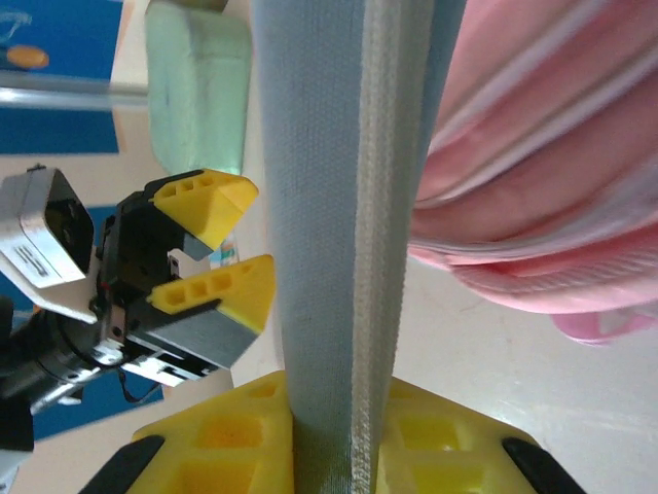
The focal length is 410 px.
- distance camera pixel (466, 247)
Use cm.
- 22.6 centimetres.
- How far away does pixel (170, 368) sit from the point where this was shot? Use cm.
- 22.5 centimetres.
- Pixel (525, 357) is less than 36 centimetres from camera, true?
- Yes.
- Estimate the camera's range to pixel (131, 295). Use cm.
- 22.8 centimetres.
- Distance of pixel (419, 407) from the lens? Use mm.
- 73 millimetres.
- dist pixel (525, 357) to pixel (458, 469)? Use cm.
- 26.2 centimetres.
